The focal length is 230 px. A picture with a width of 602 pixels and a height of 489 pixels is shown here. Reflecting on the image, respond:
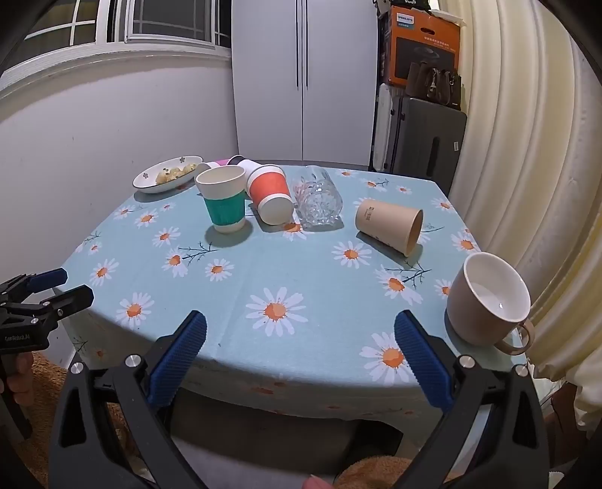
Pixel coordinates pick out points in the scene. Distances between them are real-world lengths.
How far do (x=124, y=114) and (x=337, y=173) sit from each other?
2.795 feet

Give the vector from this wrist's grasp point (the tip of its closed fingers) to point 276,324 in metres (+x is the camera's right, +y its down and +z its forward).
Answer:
(-0.024, 0.042, 0.106)

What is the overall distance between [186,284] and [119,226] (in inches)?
11.14

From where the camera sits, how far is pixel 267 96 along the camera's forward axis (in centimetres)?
136.6

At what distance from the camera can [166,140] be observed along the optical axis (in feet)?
2.966

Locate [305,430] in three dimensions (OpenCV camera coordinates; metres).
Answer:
(0.018, 0.459, 0.457)

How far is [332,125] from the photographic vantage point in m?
1.456

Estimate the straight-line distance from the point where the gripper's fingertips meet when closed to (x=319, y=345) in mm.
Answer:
107

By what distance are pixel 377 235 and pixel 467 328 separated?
7.16 inches

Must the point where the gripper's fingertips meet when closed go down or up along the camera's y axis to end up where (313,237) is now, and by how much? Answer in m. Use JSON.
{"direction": "up", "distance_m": 0.055}

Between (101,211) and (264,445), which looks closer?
(264,445)

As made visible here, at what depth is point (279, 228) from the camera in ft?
1.207

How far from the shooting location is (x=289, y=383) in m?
0.193

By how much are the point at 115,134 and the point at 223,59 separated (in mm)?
1059

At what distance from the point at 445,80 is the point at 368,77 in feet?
1.958

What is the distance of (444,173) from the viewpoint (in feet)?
3.384

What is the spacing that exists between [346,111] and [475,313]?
158.2 centimetres

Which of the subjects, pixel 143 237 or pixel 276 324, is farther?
pixel 143 237

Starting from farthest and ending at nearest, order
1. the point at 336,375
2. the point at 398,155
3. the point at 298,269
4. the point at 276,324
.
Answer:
the point at 398,155 → the point at 298,269 → the point at 276,324 → the point at 336,375

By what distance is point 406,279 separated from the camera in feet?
0.916

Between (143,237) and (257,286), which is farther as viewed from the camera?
(143,237)

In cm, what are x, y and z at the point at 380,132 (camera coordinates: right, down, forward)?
(55.7, -79.5, 135.6)

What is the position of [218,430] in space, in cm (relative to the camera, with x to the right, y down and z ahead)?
(-21.0, 47.4, 44.4)

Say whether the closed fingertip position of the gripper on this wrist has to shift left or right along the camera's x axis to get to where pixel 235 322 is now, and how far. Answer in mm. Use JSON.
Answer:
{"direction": "left", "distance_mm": 69}

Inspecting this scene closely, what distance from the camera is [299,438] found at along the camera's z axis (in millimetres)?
439

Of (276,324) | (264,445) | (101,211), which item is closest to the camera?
(276,324)

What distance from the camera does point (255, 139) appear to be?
62.98 inches
